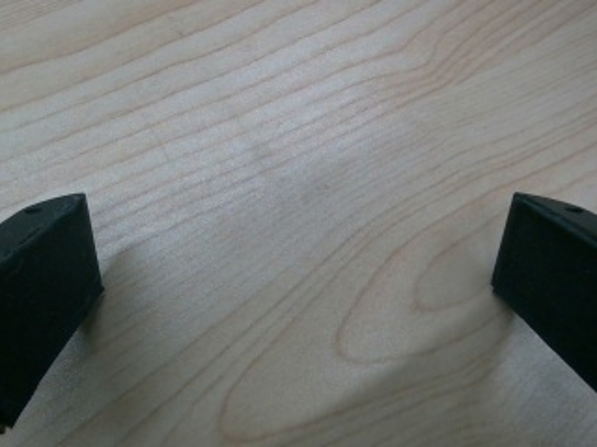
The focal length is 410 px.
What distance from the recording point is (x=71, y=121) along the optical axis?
0.12 m

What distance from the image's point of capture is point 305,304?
0.364ft

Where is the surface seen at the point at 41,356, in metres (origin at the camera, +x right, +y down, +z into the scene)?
(-0.045, 0.023, 0.067)

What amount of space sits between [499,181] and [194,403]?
0.11 metres

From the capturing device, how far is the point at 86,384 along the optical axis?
0.10 m

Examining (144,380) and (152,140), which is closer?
(144,380)

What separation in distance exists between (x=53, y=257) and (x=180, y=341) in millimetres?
45

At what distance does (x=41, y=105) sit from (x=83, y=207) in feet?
0.22

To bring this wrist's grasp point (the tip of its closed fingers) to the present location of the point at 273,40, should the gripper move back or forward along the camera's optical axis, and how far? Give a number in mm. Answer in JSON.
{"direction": "forward", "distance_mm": 31}

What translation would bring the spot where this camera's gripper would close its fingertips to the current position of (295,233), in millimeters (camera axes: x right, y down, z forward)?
(1, 8, 10)

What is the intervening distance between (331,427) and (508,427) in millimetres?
45

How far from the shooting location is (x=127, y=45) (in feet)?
0.44

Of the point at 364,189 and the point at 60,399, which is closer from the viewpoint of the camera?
the point at 60,399

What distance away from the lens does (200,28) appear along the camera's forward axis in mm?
138

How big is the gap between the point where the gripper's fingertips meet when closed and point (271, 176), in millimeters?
19

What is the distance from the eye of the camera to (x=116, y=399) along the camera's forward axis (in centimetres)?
9.8

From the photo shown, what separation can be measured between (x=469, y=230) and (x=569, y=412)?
5.3cm

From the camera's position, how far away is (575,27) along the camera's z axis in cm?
15.2

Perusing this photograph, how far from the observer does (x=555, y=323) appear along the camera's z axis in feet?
0.25

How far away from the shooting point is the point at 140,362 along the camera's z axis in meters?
0.10

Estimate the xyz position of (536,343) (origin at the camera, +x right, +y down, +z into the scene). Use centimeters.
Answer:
(6.4, 3.3, 11.3)

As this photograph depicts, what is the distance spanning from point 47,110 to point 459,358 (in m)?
0.14

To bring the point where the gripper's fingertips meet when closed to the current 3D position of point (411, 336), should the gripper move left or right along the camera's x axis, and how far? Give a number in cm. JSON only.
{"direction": "right", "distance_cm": 3.2}

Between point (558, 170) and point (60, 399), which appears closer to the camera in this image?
point (60, 399)

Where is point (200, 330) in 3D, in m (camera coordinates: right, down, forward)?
(-0.026, 0.029, 0.106)
